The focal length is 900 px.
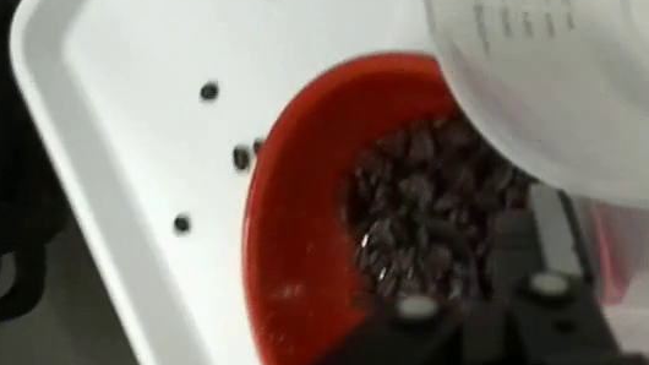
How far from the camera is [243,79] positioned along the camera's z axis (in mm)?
448

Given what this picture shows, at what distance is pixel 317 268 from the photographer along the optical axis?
14.74 inches

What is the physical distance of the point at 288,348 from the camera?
366 mm

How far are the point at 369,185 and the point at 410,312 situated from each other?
242 millimetres

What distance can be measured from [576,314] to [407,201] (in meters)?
0.232

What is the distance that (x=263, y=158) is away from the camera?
351 mm

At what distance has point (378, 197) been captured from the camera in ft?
1.180

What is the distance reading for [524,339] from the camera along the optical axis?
11.6 centimetres

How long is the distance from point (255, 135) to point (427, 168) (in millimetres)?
129

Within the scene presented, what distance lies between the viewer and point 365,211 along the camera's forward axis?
0.366 meters

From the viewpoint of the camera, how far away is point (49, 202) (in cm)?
130.3

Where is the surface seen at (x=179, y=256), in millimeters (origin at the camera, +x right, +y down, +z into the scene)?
(-76, 39, 502)

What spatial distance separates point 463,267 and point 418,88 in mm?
74

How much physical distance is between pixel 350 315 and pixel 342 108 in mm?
95

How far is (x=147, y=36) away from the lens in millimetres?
500

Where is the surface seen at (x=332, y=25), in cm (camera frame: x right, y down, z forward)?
(0.4, -7.0, 39.8)

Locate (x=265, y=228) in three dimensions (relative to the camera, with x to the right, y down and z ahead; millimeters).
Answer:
(-22, 18, 362)

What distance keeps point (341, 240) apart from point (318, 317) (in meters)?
0.032
